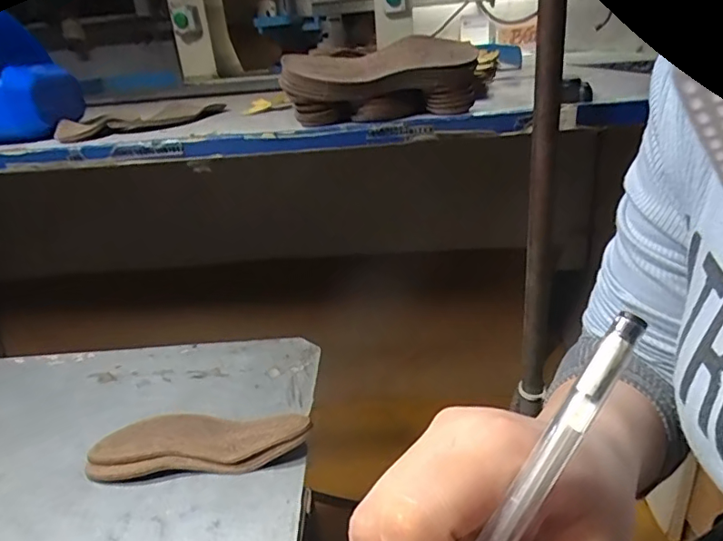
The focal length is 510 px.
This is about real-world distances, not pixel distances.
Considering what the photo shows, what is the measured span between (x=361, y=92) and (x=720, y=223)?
0.452 m

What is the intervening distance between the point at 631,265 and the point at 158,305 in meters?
1.405

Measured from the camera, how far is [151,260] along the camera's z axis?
4.292ft

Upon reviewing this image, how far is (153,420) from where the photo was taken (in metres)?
0.583

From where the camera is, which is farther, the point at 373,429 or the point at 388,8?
the point at 388,8

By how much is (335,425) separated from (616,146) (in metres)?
0.941

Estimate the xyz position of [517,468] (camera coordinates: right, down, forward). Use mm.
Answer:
(44, 57, 145)

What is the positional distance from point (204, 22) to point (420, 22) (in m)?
1.195

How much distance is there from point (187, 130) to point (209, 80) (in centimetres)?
112.8

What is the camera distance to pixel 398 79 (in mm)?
598

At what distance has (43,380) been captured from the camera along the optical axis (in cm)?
70.1

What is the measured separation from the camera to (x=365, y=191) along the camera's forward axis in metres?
1.237

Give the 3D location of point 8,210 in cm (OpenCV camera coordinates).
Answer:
(-58.2, -10.0, 84.0)

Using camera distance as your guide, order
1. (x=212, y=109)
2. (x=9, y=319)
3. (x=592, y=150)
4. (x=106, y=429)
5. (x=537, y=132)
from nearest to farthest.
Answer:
(x=537, y=132) → (x=106, y=429) → (x=212, y=109) → (x=592, y=150) → (x=9, y=319)

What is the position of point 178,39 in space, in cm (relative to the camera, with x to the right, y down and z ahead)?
(-64.1, -81.0, 178.3)

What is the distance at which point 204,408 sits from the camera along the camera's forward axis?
24.10 inches

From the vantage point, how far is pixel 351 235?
4.236 ft

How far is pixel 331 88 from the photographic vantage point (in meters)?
0.615

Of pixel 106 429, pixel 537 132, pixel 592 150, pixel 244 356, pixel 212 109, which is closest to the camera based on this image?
pixel 537 132

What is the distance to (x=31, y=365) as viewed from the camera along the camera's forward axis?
739 millimetres

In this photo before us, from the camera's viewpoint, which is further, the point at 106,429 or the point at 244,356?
the point at 244,356

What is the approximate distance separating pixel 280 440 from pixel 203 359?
0.248 m
